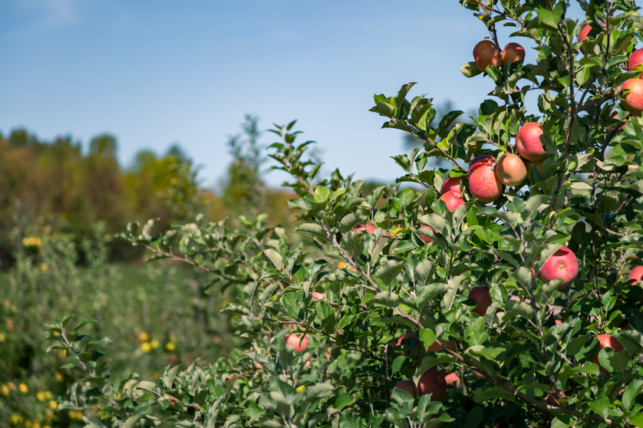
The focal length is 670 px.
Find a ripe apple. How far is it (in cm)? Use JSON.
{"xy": [484, 179], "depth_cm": 111.4}
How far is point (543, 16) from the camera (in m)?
0.927
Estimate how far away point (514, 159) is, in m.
1.081
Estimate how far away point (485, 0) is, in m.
1.165
